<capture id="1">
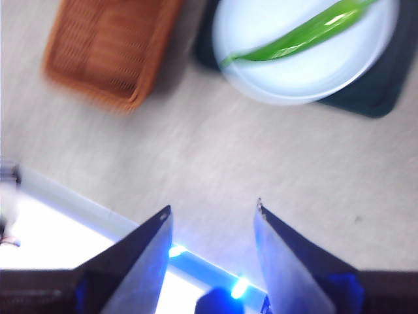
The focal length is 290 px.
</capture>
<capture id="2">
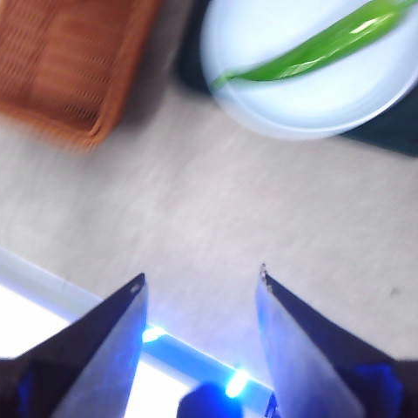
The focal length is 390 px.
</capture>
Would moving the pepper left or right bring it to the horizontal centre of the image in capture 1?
left
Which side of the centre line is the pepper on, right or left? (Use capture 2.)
right
